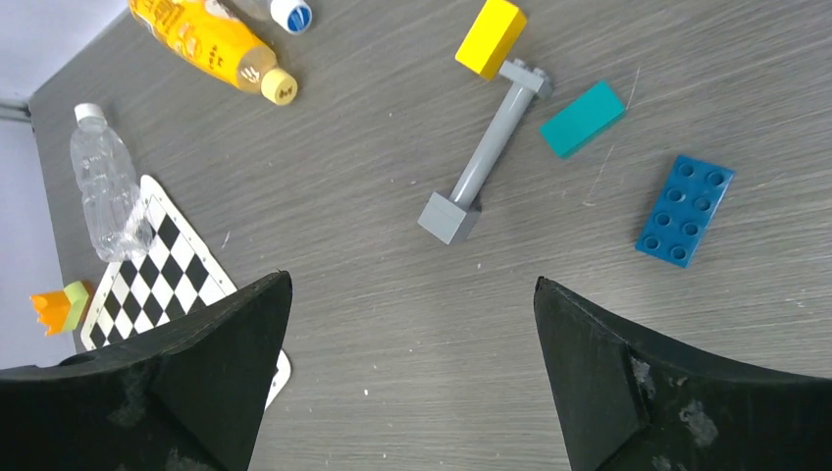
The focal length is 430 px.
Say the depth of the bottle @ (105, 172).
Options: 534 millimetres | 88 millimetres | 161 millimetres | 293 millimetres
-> 534 millimetres
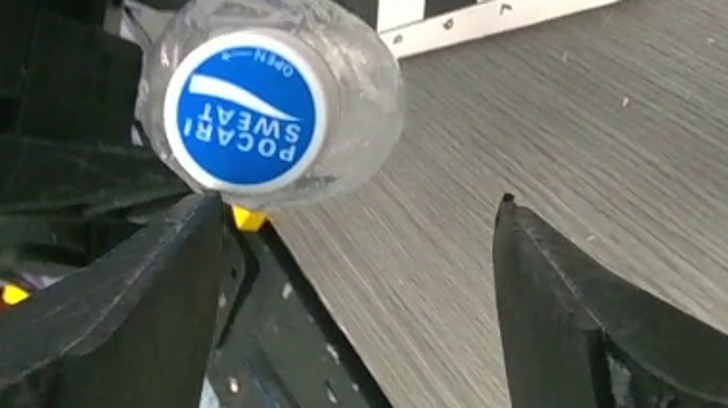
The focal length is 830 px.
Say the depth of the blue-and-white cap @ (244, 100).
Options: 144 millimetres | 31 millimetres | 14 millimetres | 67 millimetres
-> 144 millimetres
